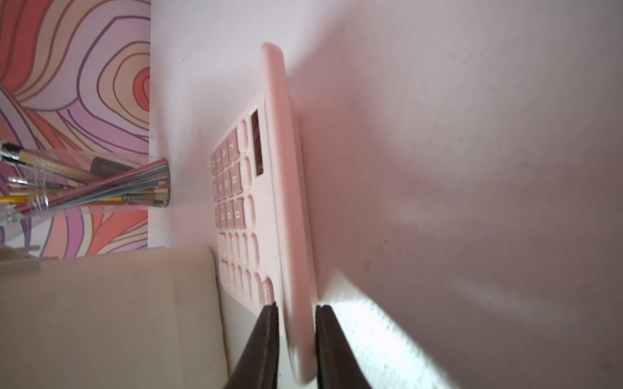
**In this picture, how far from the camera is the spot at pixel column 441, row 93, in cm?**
7.4 centimeters

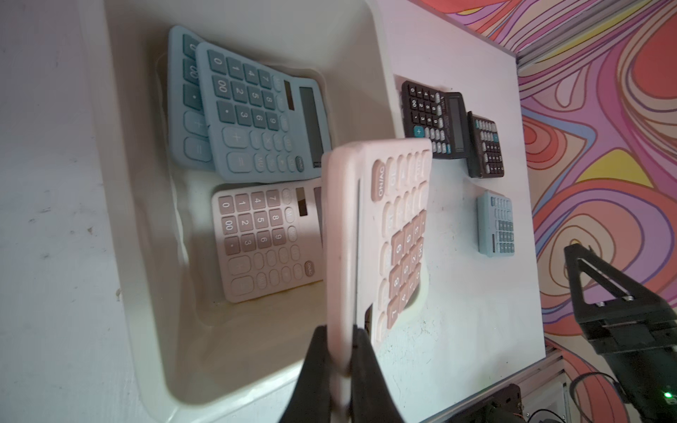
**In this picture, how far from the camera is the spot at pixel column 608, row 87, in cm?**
52.5 centimeters

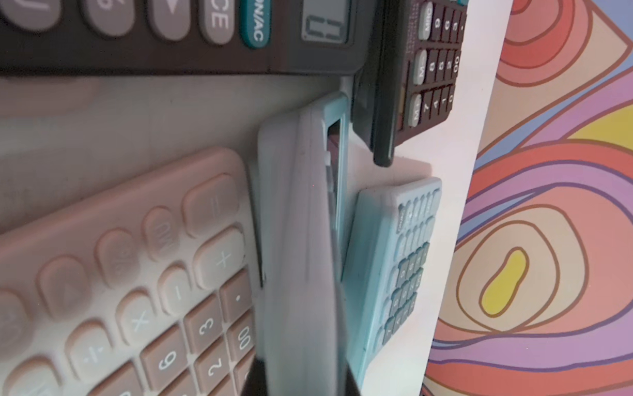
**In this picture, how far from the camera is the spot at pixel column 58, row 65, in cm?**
6.8 centimeters

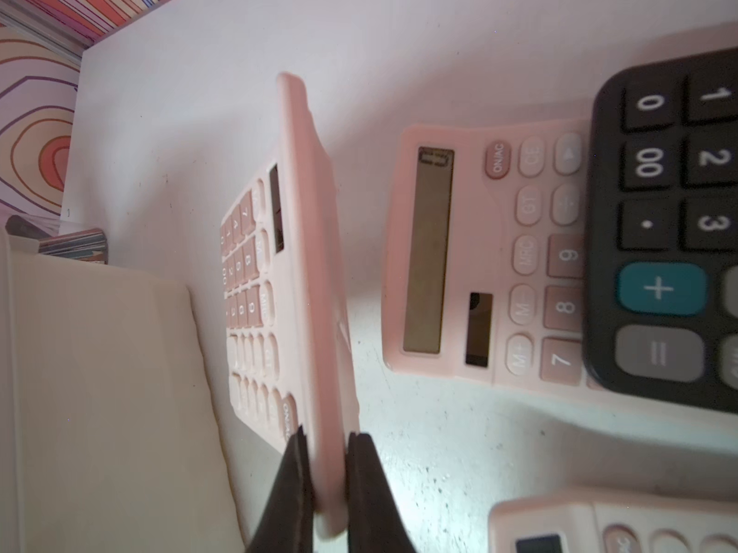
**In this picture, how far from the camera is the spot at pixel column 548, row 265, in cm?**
15.0 centimeters

